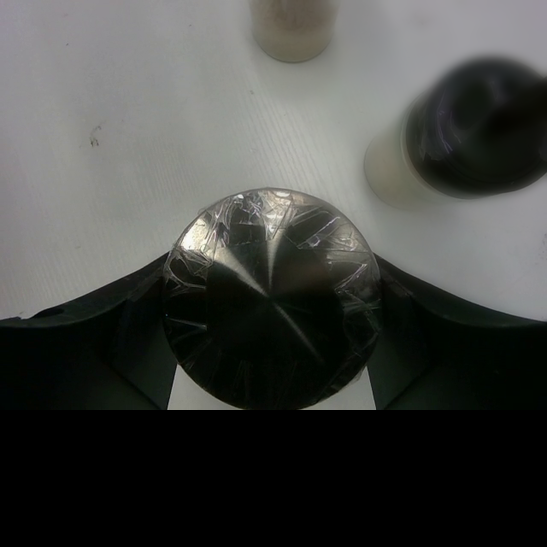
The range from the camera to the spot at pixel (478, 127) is 14.2 centimeters.
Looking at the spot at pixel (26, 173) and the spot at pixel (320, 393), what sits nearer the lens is the spot at pixel (320, 393).
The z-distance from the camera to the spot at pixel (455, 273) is 24.7 centimeters.
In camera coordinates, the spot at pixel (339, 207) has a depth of 25.3 centimeters.
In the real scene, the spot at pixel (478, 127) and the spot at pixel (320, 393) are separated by 12.3 centimeters, point to point.
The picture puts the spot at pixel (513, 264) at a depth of 24.7 centimeters.
